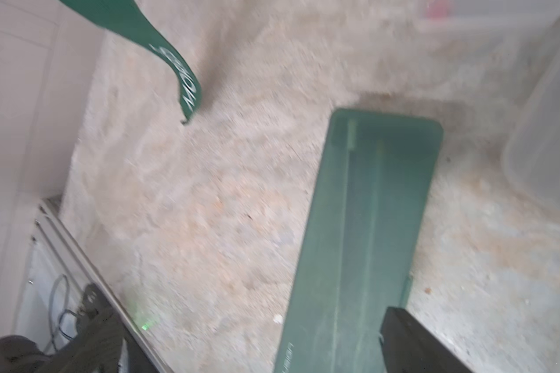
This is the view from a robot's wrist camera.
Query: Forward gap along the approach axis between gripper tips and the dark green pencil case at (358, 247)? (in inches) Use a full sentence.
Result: The axial distance from the jaws to the dark green pencil case is 3.5 inches.
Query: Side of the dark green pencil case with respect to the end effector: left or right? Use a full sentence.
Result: The dark green pencil case lies to the gripper's right.
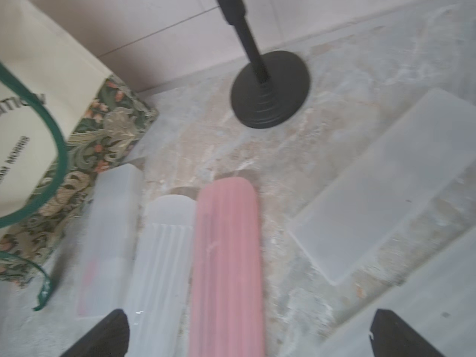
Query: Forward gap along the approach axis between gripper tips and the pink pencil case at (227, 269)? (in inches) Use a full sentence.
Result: The axial distance from the jaws to the pink pencil case at (227, 269) is 5.5 inches.
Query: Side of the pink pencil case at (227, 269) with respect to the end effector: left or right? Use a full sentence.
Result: The pink pencil case at (227, 269) lies to the gripper's left.
